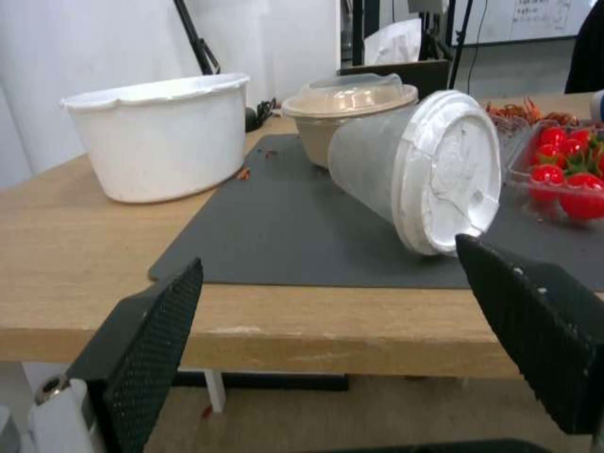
Point [185, 207] is how far from point [237, 117]? Give it in cm.
Answer:
approx 11 cm
Can you tell how far point [425, 161] is from the camera? Give it in cm.
Answer:
It's 19 cm away.
Depth ordering question: point [185, 207] in front of point [277, 347] relative to the camera?
Answer:
no
Point [396, 102] or point [132, 368]: which one is nearer the camera?
Answer:
Point [132, 368] is closest.
Give me the depth of point [237, 117]. Give it in cm.
Answer:
40 cm, roughly.
